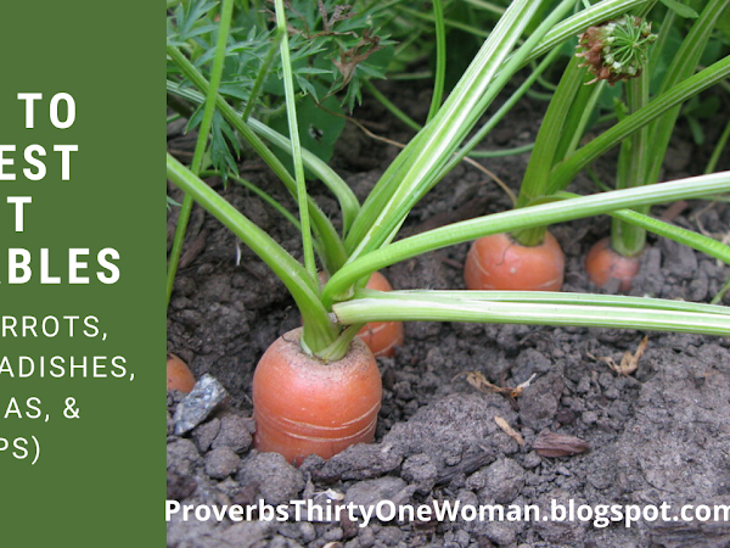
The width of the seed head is 1 in.
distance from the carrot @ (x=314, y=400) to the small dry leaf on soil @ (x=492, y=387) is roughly 3 in
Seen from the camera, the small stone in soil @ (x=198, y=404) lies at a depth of 14 in.
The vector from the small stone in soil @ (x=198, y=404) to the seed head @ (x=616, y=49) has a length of 7 in.
